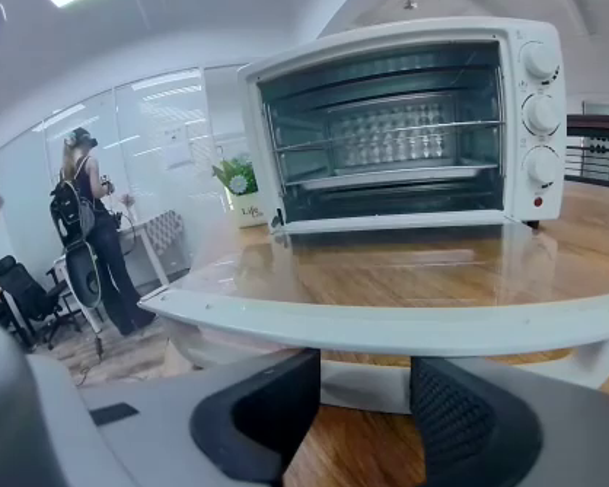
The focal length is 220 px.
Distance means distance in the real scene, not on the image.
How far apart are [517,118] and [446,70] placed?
0.418 ft

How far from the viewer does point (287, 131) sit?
35.4 centimetres

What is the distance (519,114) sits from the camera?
14.6cm

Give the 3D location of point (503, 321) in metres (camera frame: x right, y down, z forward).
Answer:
(0.082, 0.035, 0.066)

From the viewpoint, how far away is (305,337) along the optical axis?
3.87 inches

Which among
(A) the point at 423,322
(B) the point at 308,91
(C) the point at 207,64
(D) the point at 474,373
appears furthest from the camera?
(C) the point at 207,64

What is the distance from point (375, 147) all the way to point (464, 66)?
0.886 ft

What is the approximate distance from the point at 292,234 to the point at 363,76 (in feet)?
0.84

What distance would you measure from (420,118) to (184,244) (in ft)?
10.36

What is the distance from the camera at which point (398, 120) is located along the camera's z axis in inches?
16.08

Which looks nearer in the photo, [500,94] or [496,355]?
[496,355]

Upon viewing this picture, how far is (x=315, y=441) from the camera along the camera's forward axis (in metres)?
0.10

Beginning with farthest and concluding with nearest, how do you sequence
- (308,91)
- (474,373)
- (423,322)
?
(308,91), (423,322), (474,373)

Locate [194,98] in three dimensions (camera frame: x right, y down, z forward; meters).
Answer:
(-1.520, -1.821, 2.562)

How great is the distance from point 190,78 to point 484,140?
3473mm

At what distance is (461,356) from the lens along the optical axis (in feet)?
0.22

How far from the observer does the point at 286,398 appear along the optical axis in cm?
7.8

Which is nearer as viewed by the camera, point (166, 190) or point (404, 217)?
point (404, 217)

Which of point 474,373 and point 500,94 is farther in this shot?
point 500,94

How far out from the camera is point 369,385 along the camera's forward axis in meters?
0.10

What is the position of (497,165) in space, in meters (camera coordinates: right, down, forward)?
(0.235, -0.101, 0.196)

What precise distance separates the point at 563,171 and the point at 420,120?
1.041ft

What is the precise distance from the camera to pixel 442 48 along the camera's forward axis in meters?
0.17
